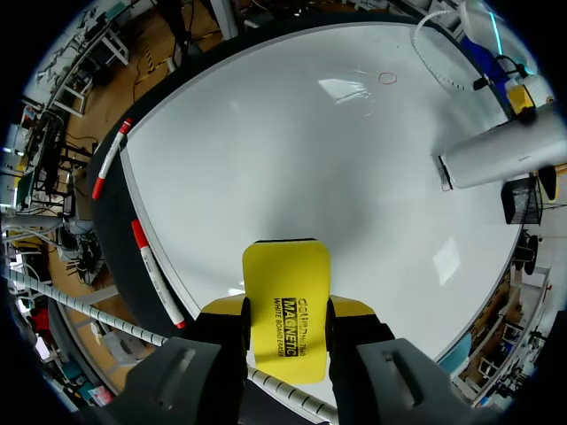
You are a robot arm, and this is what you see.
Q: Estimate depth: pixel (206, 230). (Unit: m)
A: 0.179 meters
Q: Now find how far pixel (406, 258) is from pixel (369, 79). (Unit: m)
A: 0.234 meters
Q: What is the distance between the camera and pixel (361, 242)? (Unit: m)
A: 0.177 meters
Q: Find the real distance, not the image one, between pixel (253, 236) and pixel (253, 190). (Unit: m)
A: 0.045 meters
